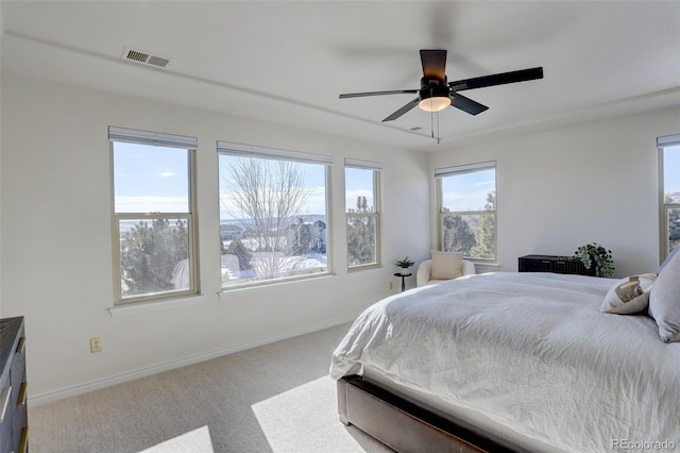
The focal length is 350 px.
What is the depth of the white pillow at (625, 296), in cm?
175.3
